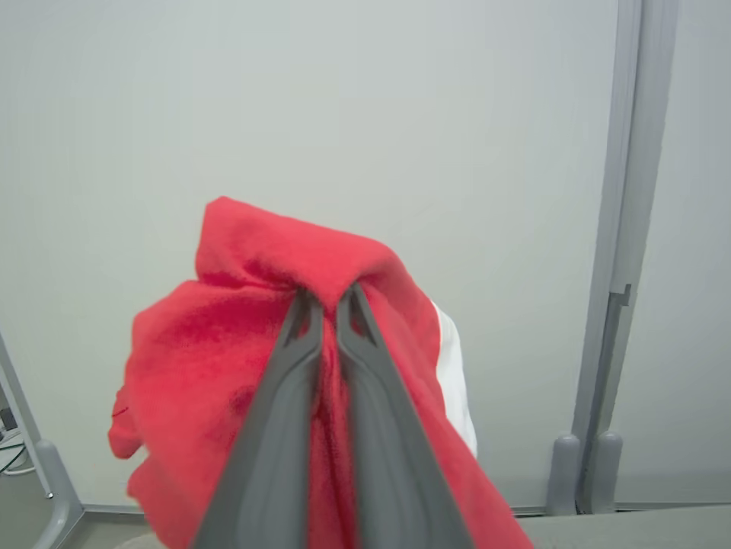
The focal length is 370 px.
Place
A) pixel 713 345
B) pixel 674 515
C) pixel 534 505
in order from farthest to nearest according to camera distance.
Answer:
pixel 534 505 > pixel 713 345 > pixel 674 515

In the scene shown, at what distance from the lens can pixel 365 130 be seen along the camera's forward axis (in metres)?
0.485

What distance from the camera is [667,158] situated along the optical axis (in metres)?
0.494

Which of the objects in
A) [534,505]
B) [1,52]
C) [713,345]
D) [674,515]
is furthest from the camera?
[534,505]

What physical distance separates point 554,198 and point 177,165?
520mm

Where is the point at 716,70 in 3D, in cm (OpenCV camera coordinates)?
(43.3, -25.1, 45.6)

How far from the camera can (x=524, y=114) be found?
0.477 m

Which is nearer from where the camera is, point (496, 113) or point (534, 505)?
point (496, 113)

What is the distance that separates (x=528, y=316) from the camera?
1.869ft

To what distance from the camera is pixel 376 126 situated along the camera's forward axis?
48.3cm

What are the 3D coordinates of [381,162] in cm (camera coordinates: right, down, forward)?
(2.2, -14.9, 49.9)

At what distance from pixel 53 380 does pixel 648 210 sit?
1001mm

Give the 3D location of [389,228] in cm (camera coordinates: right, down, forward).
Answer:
(3.4, -6.5, 52.9)

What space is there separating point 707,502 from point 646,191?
1.969 ft

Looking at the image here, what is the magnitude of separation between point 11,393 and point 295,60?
30.99 inches

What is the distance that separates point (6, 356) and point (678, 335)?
44.40 inches

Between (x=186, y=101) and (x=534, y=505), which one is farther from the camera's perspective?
(x=534, y=505)

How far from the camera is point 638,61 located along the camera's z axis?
0.460 m

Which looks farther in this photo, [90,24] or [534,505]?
[534,505]

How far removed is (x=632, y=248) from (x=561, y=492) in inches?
16.94

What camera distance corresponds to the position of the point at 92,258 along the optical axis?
552 millimetres

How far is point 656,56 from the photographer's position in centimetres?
45.4

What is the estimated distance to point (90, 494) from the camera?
2.406 ft
